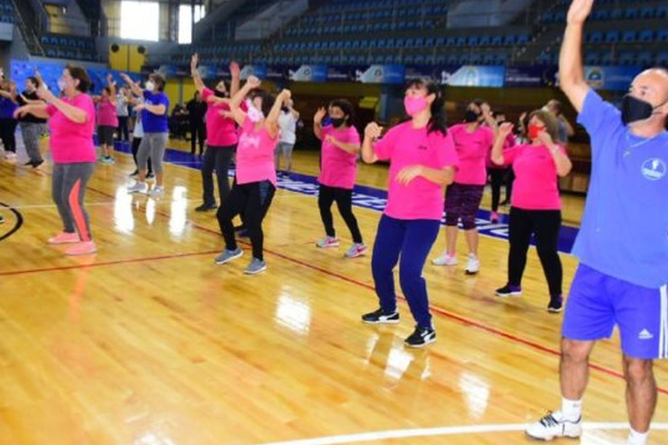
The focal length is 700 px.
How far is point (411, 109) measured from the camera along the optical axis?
4489mm

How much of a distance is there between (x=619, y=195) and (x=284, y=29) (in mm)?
22741

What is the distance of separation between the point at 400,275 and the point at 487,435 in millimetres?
1407

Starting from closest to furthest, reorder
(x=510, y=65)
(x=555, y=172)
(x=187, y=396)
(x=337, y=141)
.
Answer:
1. (x=187, y=396)
2. (x=555, y=172)
3. (x=337, y=141)
4. (x=510, y=65)

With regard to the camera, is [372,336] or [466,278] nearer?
[372,336]

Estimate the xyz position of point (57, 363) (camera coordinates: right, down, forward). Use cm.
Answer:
(-158, 81, 405)

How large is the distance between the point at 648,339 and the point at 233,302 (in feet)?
10.9

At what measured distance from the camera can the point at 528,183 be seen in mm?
5685

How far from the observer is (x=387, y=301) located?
511 cm

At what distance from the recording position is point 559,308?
5762 mm

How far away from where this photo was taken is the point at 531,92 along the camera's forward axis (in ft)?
56.0

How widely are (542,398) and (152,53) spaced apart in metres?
26.1

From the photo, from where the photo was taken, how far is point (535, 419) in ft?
12.1

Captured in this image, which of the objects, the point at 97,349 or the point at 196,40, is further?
the point at 196,40

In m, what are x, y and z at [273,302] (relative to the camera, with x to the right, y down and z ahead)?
(-0.47, 0.63, 5.54)

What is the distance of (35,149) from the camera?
13.0m

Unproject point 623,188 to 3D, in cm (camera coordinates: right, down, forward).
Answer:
(122, -14, 296)

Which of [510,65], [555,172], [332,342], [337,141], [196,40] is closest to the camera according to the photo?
[332,342]

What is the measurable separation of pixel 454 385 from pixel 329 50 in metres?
18.5

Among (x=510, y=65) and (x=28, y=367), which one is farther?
(x=510, y=65)

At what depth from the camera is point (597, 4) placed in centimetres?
1674

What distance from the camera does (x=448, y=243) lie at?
23.9ft

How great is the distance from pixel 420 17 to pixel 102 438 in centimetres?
1878
